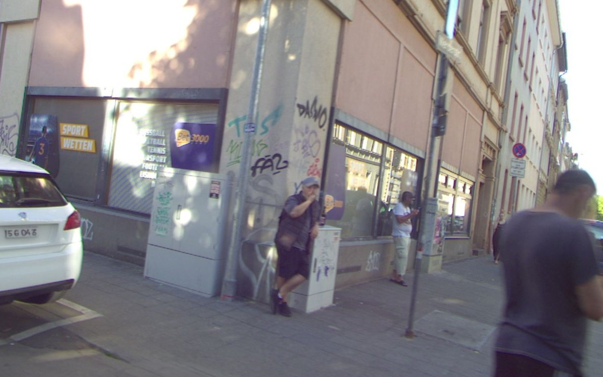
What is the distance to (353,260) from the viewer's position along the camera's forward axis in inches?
328

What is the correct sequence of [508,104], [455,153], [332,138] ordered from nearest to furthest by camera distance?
[332,138] → [455,153] → [508,104]

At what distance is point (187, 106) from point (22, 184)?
3339 mm

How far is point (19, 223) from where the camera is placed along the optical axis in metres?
4.01

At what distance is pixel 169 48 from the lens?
24.1 ft

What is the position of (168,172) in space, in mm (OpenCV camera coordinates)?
(-1790, -210, 6561)

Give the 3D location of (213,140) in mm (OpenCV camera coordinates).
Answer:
(-1243, -656, 6952)

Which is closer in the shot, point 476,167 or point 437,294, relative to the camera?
point 437,294

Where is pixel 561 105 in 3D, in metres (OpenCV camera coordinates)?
(25.77, -7.91, 51.24)

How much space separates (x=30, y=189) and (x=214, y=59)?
10.9 feet

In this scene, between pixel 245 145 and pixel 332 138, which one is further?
pixel 332 138

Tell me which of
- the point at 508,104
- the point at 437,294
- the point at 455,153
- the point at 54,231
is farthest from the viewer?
the point at 508,104

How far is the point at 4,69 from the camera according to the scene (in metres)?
9.51

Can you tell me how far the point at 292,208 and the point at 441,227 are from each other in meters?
6.94

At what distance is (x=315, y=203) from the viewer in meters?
6.15

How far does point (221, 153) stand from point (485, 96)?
43.1 feet

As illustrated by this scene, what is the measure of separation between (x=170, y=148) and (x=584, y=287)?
613 centimetres

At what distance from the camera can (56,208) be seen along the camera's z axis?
4413 mm

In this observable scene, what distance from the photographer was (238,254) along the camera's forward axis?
6.16 metres

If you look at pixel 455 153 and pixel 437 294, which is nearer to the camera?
pixel 437 294

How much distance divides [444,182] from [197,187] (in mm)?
9075

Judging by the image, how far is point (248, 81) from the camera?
670 centimetres

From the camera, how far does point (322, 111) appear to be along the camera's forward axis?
691 centimetres
